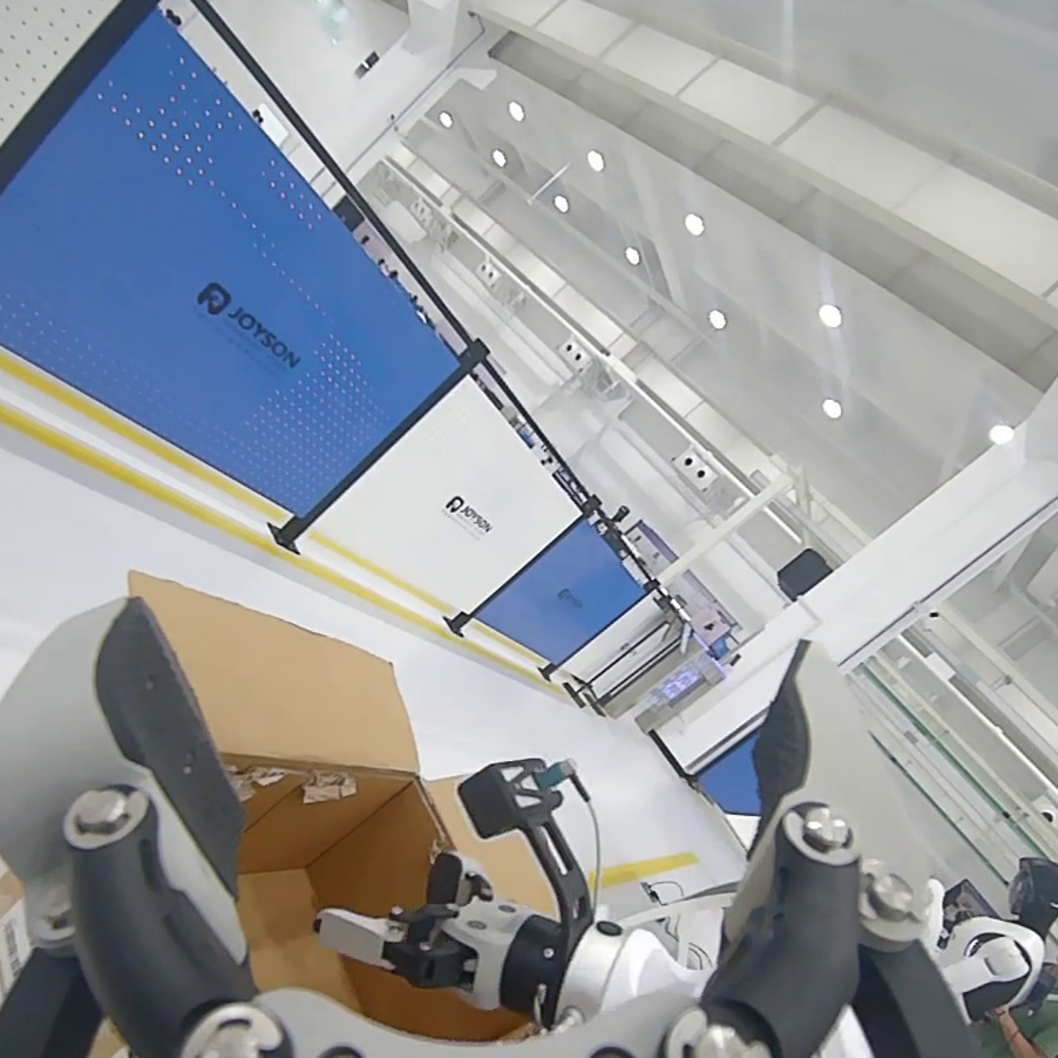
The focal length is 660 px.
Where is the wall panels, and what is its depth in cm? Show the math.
Position in the image: (190, 291)
Edges: (35, 153), (390, 436)
Span in the image = √((390 − 35)² + (436 − 153)²) = 454 px
Physical span ≈ 141.0 cm
Depth = focal length × physical span / span in the image = 660 × 141.0 / 454 = 205.0 cm
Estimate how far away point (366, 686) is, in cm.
61.7
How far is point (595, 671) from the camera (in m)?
5.556
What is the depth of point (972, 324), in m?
7.059
